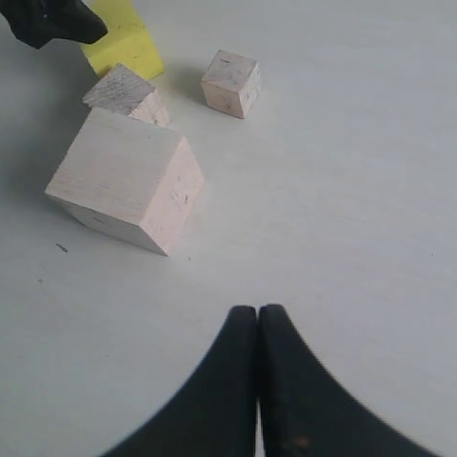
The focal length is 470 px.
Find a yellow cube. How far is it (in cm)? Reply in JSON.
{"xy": [127, 45], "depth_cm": 43.0}
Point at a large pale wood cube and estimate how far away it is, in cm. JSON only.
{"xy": [129, 180], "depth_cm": 34.2}
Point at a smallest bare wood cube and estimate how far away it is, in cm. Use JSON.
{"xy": [230, 80], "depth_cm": 41.8}
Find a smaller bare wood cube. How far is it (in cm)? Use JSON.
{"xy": [123, 92], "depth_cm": 40.3}
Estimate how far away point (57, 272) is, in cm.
40.9
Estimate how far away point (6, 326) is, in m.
0.40
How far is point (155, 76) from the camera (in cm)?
48.2
